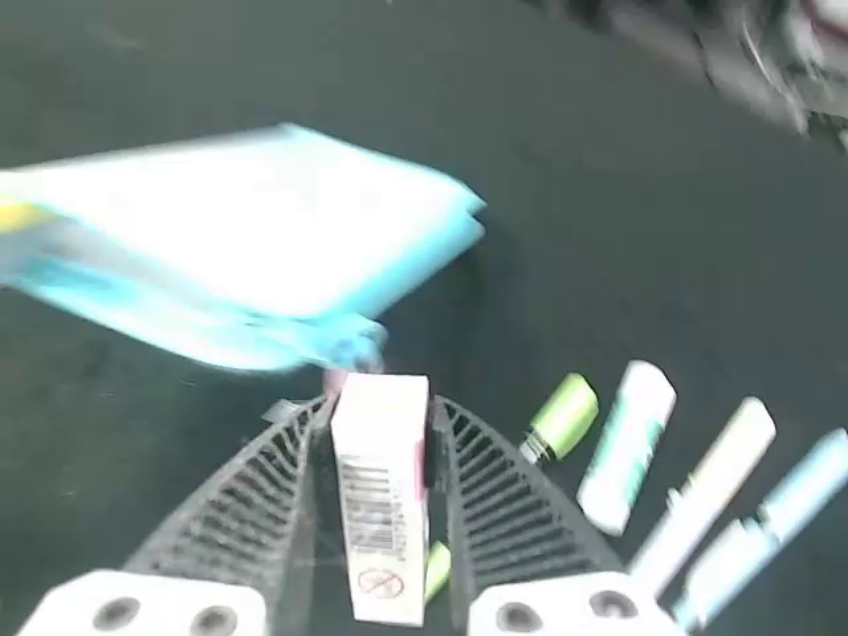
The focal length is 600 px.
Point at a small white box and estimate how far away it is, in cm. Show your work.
Location: (382, 496)
Edge pixels: (339, 501), (427, 501)
Span in the image = 427 - 339 = 88 px
Actual span: about 1.8 cm
Depth = focal length * actual span / span in the image = 600 * 1.8 / 88 = 12.3 cm
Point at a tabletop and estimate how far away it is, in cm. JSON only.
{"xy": [199, 106], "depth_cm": 37.9}
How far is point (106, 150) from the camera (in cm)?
36.2
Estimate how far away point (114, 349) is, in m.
0.32
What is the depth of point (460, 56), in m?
0.41
